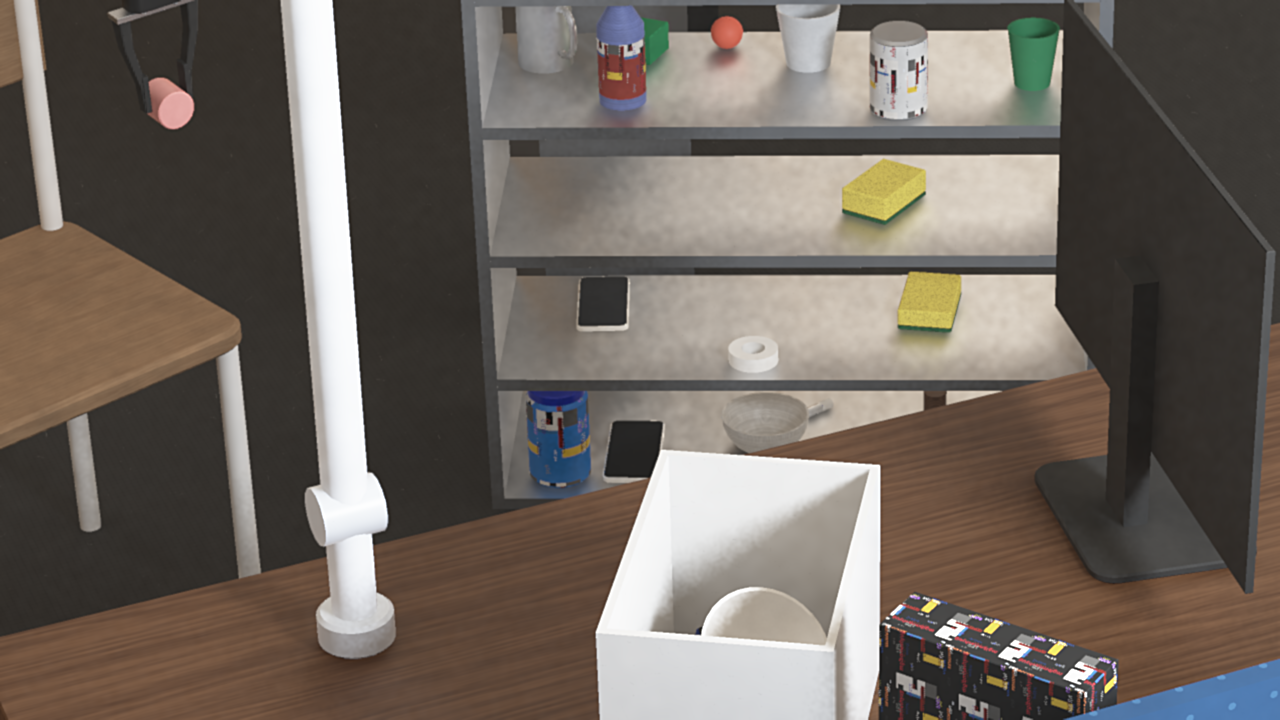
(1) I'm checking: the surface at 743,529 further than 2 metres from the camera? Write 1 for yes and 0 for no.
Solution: 1
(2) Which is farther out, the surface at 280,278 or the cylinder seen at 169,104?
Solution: surface at 280,278
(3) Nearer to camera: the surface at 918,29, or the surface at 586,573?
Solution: surface at 586,573
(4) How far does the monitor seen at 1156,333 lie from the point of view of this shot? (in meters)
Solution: 3.33
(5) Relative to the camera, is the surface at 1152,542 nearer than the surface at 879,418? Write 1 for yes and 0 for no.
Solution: 1
